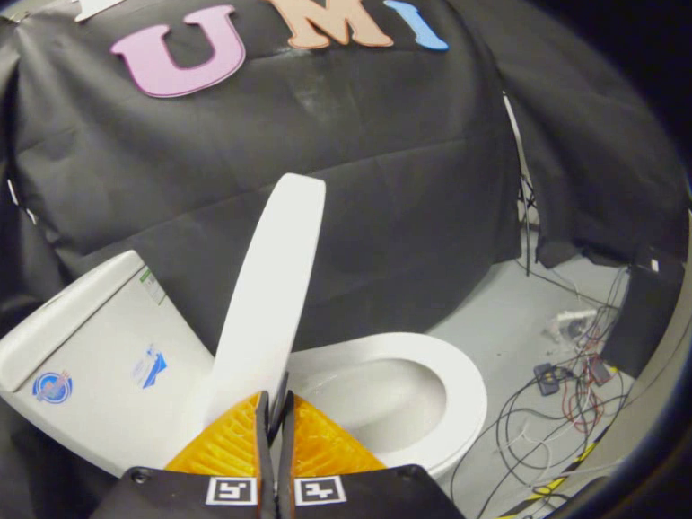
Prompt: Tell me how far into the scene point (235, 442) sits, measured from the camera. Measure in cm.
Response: 8.1 cm

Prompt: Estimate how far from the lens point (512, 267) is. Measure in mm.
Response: 1228 mm

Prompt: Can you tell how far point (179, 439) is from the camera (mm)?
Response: 297 mm

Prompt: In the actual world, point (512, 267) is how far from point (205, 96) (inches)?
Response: 53.8 in

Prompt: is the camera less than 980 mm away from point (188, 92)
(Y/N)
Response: Y

